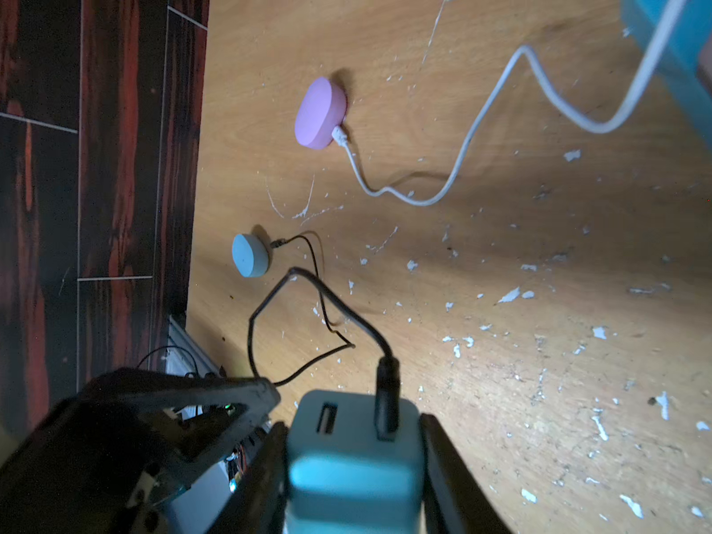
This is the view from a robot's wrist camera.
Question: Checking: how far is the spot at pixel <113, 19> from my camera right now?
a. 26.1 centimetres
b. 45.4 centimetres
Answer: b.

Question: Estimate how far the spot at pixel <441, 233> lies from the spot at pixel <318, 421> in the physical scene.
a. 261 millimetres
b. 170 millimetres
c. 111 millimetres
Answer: b.

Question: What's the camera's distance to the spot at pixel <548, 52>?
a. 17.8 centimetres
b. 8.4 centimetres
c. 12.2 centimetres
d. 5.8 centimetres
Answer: a.

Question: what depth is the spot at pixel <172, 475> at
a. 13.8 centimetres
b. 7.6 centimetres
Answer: a.

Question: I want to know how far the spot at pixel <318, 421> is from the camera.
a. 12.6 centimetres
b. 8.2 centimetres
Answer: b.

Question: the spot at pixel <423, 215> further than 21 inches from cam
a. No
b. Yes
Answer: a.

